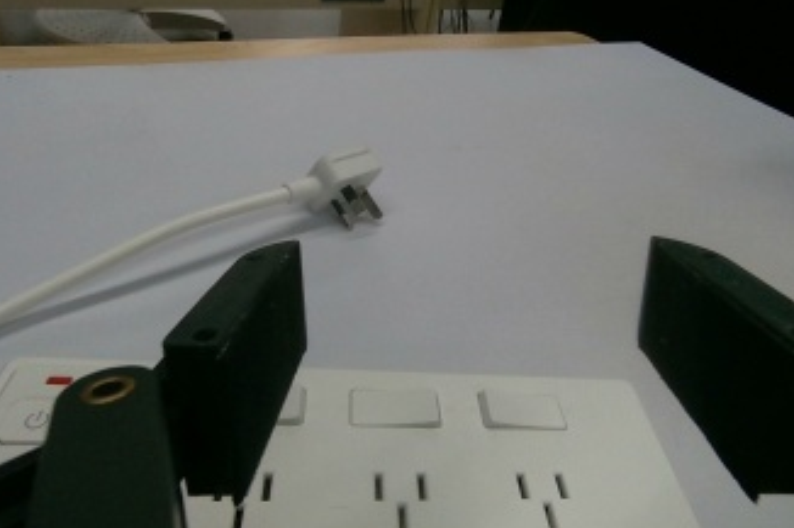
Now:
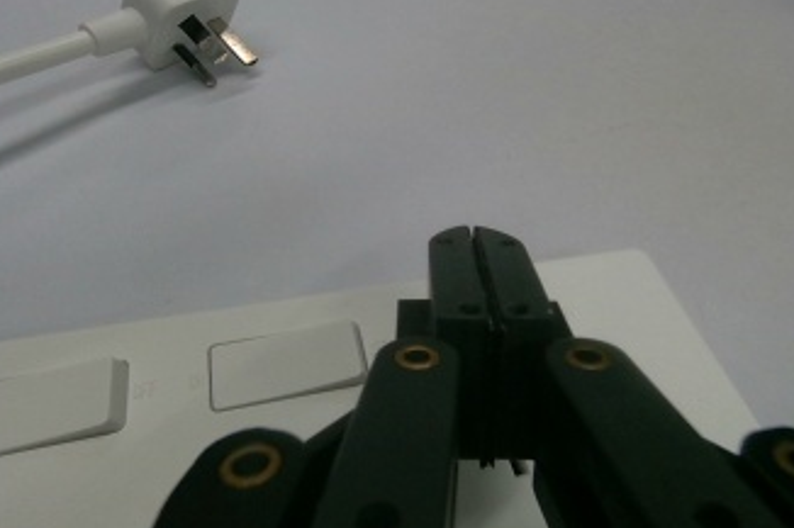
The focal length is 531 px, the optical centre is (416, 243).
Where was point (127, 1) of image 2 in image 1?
[312, 173]
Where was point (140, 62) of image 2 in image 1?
[306, 206]
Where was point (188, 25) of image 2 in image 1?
[346, 190]
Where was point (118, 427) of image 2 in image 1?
[300, 422]
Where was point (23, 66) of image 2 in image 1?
[249, 206]
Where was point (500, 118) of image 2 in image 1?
[547, 278]
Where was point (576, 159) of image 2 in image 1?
[600, 316]
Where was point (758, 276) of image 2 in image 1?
hidden
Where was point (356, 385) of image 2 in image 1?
[433, 428]
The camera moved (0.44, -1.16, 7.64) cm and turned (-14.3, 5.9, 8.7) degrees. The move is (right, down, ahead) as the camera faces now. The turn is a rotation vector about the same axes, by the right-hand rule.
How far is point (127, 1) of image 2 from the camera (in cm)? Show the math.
Match in image 1: (312, 173)
Lens distortion: small
With the camera's turn undone = (312, 173) rotated by (14.3, -5.9, -8.7) degrees = (224, 50)
Disparity in x = 224 - 127 = 97 px
Pixels from centre = 224 - 416 = -192 px
Depth = (focal length * move right - pixels from centre * move ahead) / disparity = (531 * 0.44 - (-192) * 7.64) / 97 = (233.64 - (-1466.88)) / 97 = 1700.52 / 97 = 17.5 cm
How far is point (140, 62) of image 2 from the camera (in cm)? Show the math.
Match in image 1: (306, 206)
Lens distortion: small
With the camera's turn undone = (306, 206) rotated by (14.3, -5.9, -8.7) degrees = (225, 88)
Disparity in x = 225 - 140 = 85 px
Pixels from centre = 225 - 416 = -191 px
Depth = (focal length * move right - pixels from centre * move ahead) / disparity = (531 * 0.44 - (-191) * 7.64) / 85 = (233.64 - (-1459.24)) / 85 = 1692.88 / 85 = 19.9 cm
